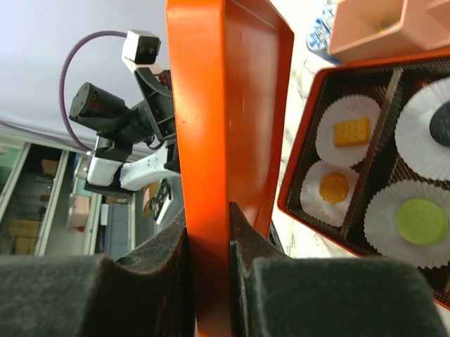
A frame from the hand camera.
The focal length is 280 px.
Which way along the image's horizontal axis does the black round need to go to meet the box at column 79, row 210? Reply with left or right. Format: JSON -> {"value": "left"}
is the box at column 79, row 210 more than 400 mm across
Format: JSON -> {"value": false}
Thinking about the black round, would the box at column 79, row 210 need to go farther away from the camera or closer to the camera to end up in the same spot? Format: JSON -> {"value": "closer"}
